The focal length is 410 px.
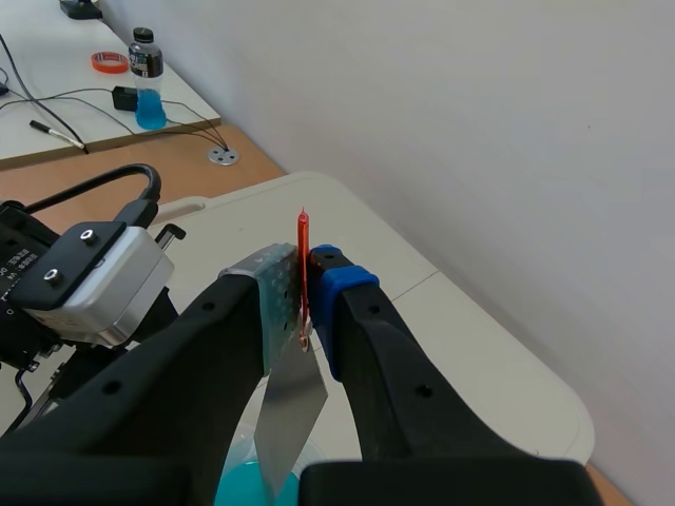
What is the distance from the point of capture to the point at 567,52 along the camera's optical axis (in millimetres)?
511

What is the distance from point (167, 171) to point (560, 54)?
79.7cm

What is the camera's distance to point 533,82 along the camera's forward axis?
1.813 ft

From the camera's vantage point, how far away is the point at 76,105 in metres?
0.989

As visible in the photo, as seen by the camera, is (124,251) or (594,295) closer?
(124,251)

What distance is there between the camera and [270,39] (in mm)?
886

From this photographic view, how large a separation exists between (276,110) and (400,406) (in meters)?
0.979

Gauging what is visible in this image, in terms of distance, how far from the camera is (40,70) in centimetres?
105.1

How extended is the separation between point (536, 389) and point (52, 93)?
47.60 inches

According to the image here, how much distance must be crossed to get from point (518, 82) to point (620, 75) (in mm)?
123

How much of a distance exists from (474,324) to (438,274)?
0.088 meters

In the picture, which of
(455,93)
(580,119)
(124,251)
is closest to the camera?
(124,251)

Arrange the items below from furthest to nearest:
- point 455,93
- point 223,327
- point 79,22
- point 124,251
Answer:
point 79,22 > point 455,93 > point 124,251 > point 223,327

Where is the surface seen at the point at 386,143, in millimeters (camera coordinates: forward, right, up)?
(772, 80, 200)

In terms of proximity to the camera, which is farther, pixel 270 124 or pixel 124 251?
pixel 270 124

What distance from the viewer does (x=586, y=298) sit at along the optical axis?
0.609 m

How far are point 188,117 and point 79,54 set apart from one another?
40.6cm

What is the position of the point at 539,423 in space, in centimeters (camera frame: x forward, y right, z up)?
(47.7, 22.9, -20.2)

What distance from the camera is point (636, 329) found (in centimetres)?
57.2

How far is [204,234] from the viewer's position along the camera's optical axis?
0.544 meters

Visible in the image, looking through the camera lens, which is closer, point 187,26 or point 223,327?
point 223,327

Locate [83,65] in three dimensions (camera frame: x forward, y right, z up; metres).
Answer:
(1.110, -0.708, 0.505)

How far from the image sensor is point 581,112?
52.5cm
